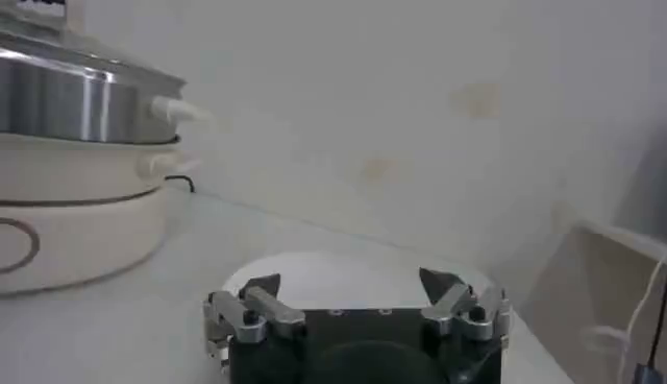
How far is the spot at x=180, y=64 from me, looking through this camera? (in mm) 672
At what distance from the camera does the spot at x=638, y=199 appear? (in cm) 64.4
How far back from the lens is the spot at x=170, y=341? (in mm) 300
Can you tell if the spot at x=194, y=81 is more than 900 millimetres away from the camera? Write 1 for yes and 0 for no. 0
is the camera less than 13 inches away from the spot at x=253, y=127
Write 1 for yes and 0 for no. 0
